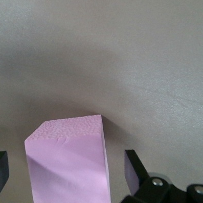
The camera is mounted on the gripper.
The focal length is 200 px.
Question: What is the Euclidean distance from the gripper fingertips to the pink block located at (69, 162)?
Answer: Estimated at 1 in.

